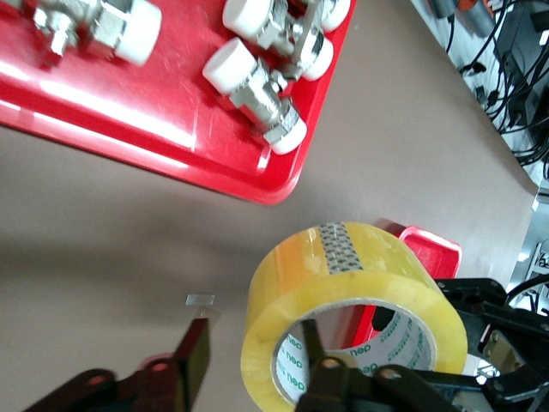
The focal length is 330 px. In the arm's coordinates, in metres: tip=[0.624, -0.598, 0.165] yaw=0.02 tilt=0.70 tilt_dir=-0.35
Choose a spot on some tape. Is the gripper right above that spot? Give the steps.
Tape: at (343, 275)
Spot straight below the gripper: (256, 335)
Offset right in the picture ≈ 0.030 m
Offset up in the picture ≈ 0.034 m
Picture right, in the arm's axes = (cos(yaw), sin(yaw)) = (cos(0.02), sin(0.02)) = (1.000, 0.020)
Picture up, in the arm's axes = (-sin(yaw), cos(yaw)) = (-0.020, 1.000)
Move = offset right * picture right + offset up * picture up = 0.030 * (1.000, 0.020) + 0.034 * (-0.020, 1.000) = (0.029, 0.035) m
Target = tip + move = (0.624, -0.598) + (0.029, 0.035) = (0.653, -0.563) m
Distance to move = sqrt(0.029^2 + 0.035^2) = 0.045 m
Lined up (within 0.02 m)? 0.045 >= 0.02, so no
